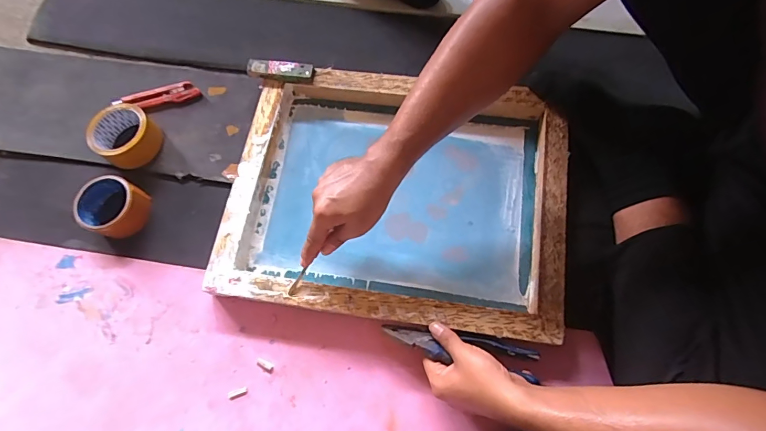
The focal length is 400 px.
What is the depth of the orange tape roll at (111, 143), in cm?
64.7
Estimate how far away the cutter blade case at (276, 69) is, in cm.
64.1
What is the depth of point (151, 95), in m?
0.680
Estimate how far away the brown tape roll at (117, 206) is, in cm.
61.1
